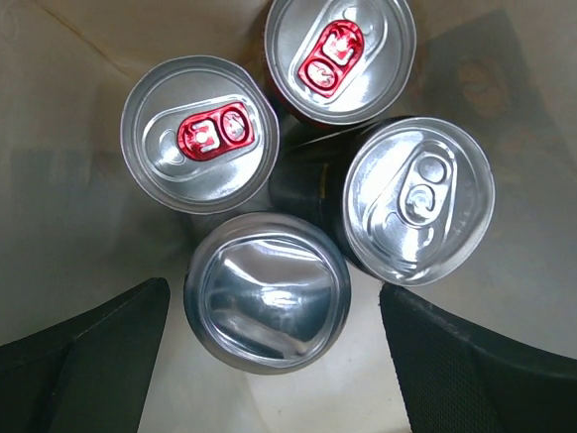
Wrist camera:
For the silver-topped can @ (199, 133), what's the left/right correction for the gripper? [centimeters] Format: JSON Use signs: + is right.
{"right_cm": -2.3}
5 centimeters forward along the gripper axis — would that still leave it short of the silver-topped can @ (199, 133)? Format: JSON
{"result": false}
